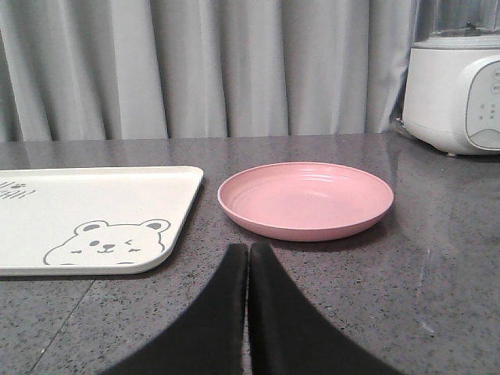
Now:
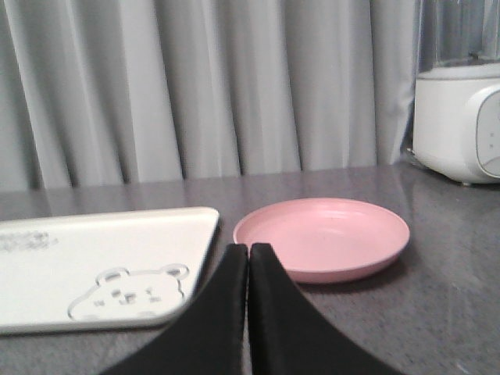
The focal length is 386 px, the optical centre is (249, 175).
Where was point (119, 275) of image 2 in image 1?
[98, 226]
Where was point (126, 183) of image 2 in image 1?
[108, 139]
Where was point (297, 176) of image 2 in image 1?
[284, 140]
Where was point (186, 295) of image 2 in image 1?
[167, 247]
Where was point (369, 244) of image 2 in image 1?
[352, 206]
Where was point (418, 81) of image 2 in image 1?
[413, 50]
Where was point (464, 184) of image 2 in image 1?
[450, 155]
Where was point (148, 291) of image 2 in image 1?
[128, 243]
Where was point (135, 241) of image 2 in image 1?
[116, 195]
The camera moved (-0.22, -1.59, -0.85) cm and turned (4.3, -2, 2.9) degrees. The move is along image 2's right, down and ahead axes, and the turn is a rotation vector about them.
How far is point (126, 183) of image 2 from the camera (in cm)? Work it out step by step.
In image 1: (108, 139)
Lens distortion: small
Corrected for the turn = (108, 139) rotated by (-4.3, 2, -2.9) degrees = (123, 175)
Parallax in y = 175 − 183 = -8 px, too small to triangulate
Depth ≈ 86.0 cm
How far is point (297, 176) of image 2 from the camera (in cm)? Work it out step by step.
In image 1: (284, 140)
Lens distortion: small
Corrected for the turn = (284, 140) rotated by (-4.3, 2, -2.9) degrees = (296, 167)
Parallax in y = 167 − 176 = -9 px, too small to triangulate
Depth ≈ 78.2 cm
